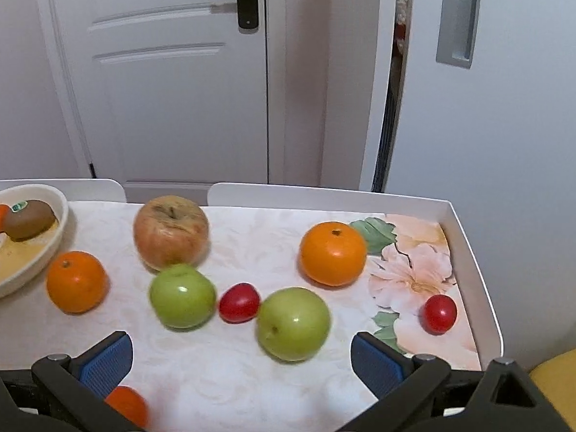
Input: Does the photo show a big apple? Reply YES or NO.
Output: YES.
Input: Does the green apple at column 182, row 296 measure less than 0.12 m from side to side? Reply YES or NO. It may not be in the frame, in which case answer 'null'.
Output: YES.
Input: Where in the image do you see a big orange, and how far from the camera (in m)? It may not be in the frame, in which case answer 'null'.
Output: column 77, row 282, 0.293 m
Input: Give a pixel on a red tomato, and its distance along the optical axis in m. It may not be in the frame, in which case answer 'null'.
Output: column 238, row 302, 0.291 m
